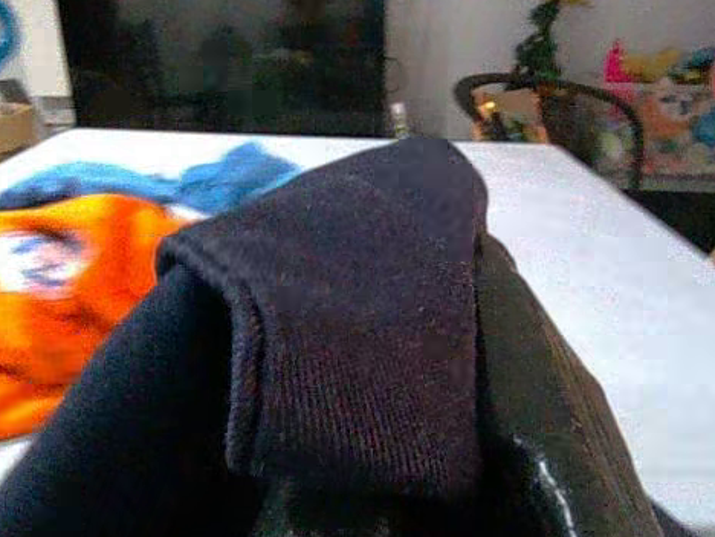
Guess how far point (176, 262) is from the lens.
approximately 6.6 centimetres
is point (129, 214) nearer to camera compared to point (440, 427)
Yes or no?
no
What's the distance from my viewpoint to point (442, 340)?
approximately 6.4 centimetres
